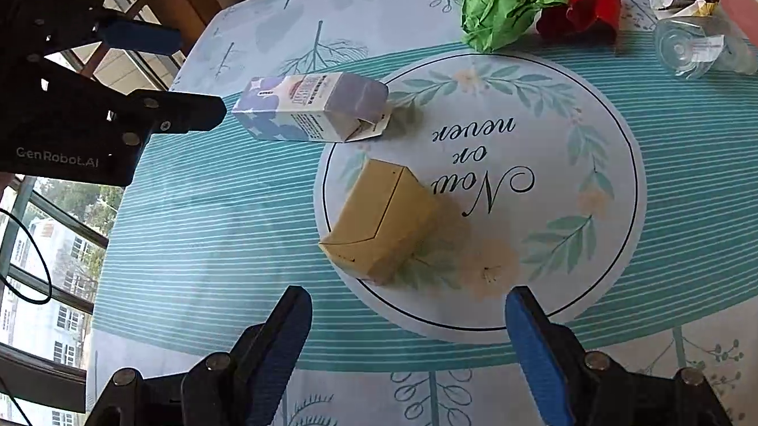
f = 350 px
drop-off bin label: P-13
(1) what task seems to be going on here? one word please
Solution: sorting
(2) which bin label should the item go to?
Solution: bin P-13
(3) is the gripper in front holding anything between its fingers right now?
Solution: no, its fingers are open and empty.
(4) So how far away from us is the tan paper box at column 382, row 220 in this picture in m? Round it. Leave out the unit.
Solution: 0.17
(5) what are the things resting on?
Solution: they're on a table with a teal and white patterned tablecloth.
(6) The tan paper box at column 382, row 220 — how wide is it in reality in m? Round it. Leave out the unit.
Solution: 0.04
